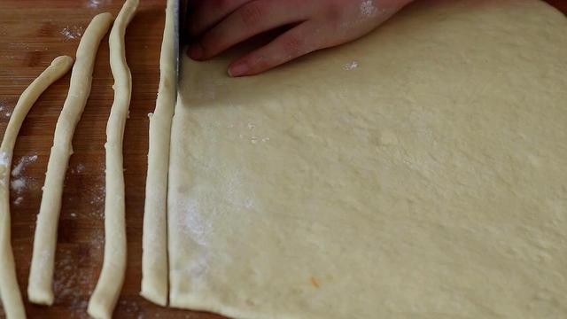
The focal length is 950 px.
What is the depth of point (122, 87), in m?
0.737
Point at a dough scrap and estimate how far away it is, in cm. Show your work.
Pixel: (62, 159)
Edges: (33, 300), (97, 16)
Size in pixels = √((97 − 33)² + (300 − 16)²) = 291 px
Actual size ≈ 21.0 cm
Depth = focal length × actual size / size in pixels = 950 × 21.0 / 291 = 68.6 cm
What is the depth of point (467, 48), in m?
0.772
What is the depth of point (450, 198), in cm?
67.1
